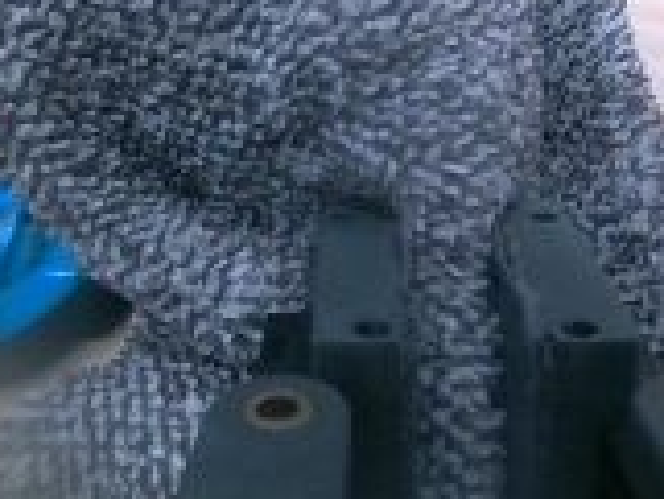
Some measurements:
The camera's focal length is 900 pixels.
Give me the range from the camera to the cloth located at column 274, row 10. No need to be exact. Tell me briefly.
It's 4 in away.
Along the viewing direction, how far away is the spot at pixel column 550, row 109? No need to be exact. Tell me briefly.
Roughly 5 in.
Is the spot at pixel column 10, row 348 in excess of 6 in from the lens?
Yes
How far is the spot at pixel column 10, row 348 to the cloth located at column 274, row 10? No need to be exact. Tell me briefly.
5 in or so.
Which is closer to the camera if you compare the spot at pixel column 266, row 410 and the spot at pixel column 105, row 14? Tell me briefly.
The spot at pixel column 266, row 410 is the nearer one.
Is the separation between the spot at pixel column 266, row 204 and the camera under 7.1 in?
Yes
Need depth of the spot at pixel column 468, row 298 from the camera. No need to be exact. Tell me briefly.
4 in, roughly.
